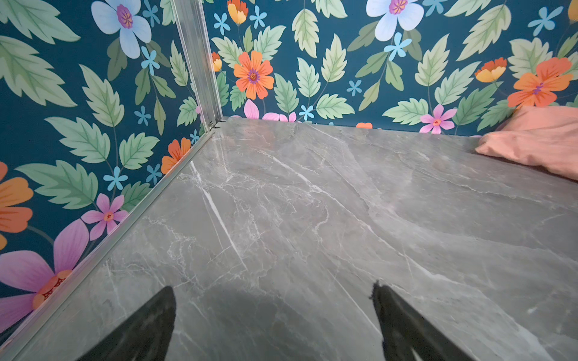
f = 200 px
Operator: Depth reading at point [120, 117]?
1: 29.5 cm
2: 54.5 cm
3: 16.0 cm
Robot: 1
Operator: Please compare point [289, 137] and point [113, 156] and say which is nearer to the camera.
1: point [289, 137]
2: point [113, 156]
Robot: 2
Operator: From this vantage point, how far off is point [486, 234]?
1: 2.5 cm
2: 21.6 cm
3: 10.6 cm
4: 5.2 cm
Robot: 2
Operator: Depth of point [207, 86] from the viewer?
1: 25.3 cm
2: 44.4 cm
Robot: 2
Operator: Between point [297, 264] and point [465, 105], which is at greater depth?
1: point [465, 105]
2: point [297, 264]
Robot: 1
